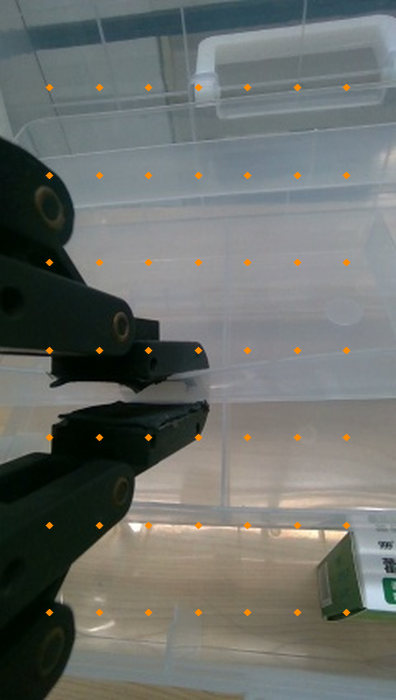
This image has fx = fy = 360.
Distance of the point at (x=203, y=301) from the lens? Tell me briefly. Roughly 20.1 cm.
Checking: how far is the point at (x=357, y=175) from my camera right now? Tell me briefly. Approximately 22.8 cm.
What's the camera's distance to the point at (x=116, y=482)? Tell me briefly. Close to 7.1 cm.
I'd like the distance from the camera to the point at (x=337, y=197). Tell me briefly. Depth: 22.3 cm.
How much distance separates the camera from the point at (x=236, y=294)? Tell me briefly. Looks like 20.1 cm.
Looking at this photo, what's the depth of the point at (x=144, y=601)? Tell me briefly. 22.0 cm from the camera.
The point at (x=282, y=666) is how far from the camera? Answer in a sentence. It's 19.5 cm away.
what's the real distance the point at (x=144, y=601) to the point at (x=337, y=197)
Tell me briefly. About 27.9 cm.
